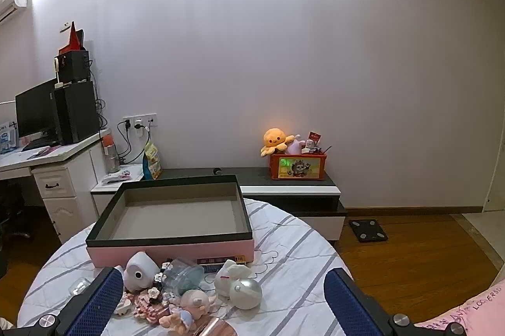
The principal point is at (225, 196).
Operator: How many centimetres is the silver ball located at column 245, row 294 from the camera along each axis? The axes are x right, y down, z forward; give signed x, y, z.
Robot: (3.0, 11.8, 29.0)
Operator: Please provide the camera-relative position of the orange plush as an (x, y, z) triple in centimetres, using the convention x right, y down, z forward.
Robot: (30.9, -35.9, 133.1)
